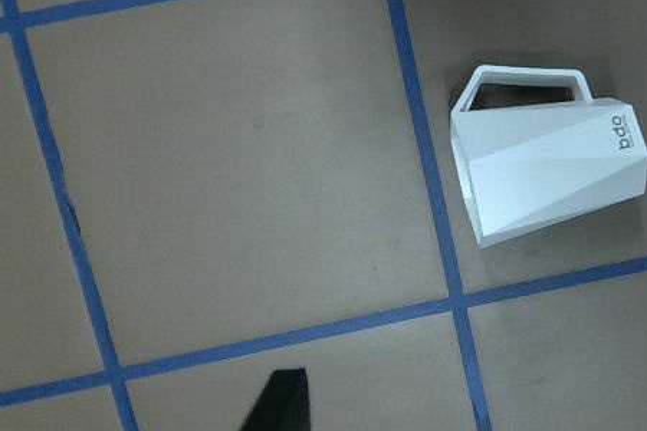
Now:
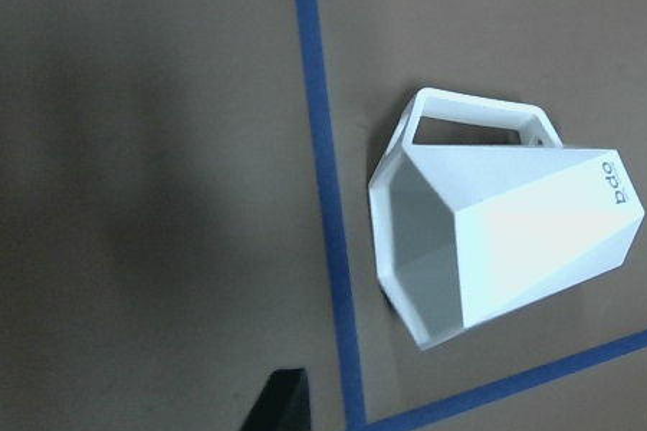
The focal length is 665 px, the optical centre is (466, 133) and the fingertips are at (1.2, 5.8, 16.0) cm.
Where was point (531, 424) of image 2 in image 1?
[595, 307]
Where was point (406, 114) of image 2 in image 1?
[468, 85]
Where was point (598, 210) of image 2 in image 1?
[602, 155]
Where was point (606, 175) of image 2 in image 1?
[614, 127]
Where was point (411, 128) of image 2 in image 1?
[467, 96]
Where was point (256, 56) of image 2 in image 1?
[368, 54]
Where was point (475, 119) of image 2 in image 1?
[530, 82]
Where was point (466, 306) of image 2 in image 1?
[482, 225]
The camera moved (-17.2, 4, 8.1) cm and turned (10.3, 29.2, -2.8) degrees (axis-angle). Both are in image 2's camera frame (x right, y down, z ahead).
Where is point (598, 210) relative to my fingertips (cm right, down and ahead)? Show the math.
Same point in image 1: (602, 155)
Lens distortion: small
Without the rotation = (602, 155) rotated by (-10.3, -29.2, 2.8) degrees = (248, 280)
Disparity in x = 248 - 598 = -350 px
Pixels from centre = 248 - 466 = -218 px
Depth = (focal length × move right - pixels from centre × move ahead) / disparity = (665 × (-17.2) - (-218) × 8.1) / (-350) = (-11438 - (-1765.8)) / (-350) = -9672.2 / (-350) = 27.6 cm
Right of the camera = (x - centre x) × depth / focal length = (598 - 466) × 27.6 / 665 = 5.5 cm
Down from the camera = (y - centre y) × depth / focal length = (210 - 133) × 27.6 / 665 = 3.2 cm
Offset = (right, down, depth) - fingertips = (5.5, 3.2, 27.6) - (1.2, 5.8, 16.0) = (4.3, -2.6, 11.6) cm
Would closing now pinch that exact spot? no
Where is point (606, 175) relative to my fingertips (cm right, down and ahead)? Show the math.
Same point in image 1: (614, 127)
Lens distortion: small
Without the rotation = (614, 127) rotated by (-10.3, -29.2, 2.8) degrees = (263, 250)
Disparity in x = 263 - 606 = -343 px
Pixels from centre = 263 - 466 = -203 px
Depth = (focal length × move right - pixels from centre × move ahead) / disparity = (665 × (-17.2) - (-203) × 8.1) / (-343) = (-11438 - (-1644.3)) / (-343) = -9793.7 / (-343) = 28.6 cm
Right of the camera = (x - centre x) × depth / focal length = (606 - 466) × 28.6 / 665 = 6.0 cm
Down from the camera = (y - centre y) × depth / focal length = (175 - 133) × 28.6 / 665 = 1.8 cm
Offset = (right, down, depth) - fingertips = (6.0, 1.8, 28.6) - (1.2, 5.8, 16.0) = (4.8, -4.0, 12.6) cm
Would closing now pinch that exact spot? no
